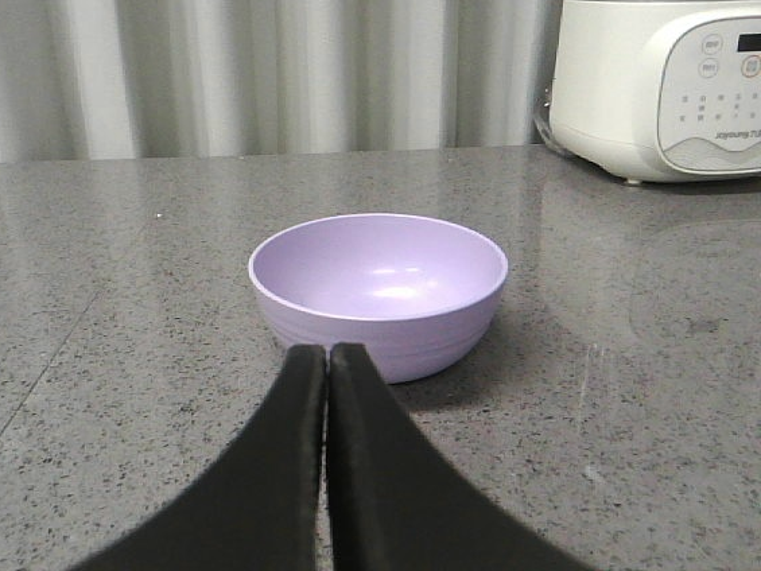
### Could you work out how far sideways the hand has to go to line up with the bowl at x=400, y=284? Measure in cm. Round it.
For the bowl at x=400, y=284: 5 cm to the right.

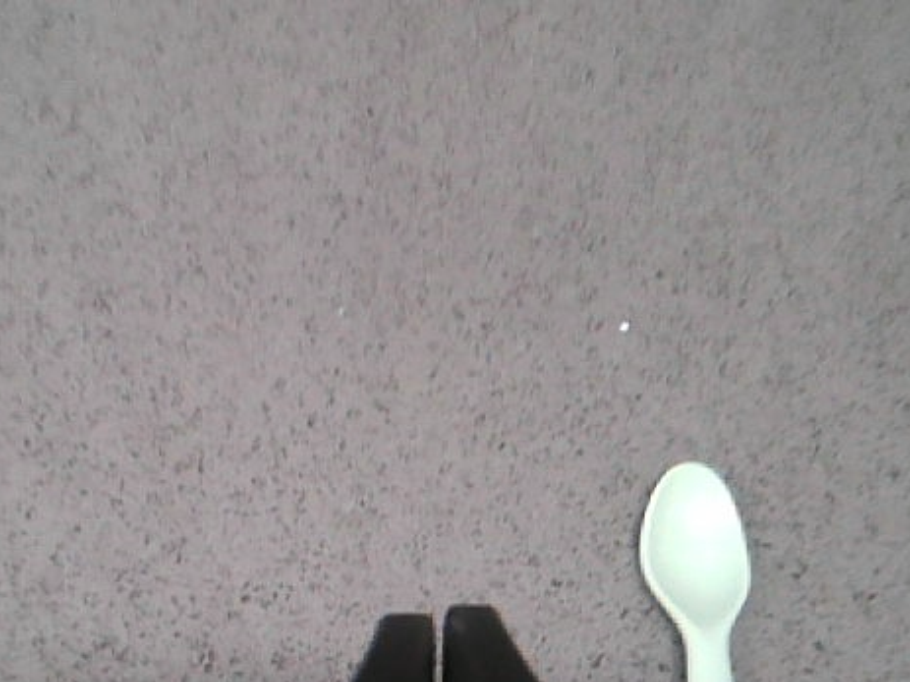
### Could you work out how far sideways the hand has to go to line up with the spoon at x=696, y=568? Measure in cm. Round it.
For the spoon at x=696, y=568: 8 cm to the right.

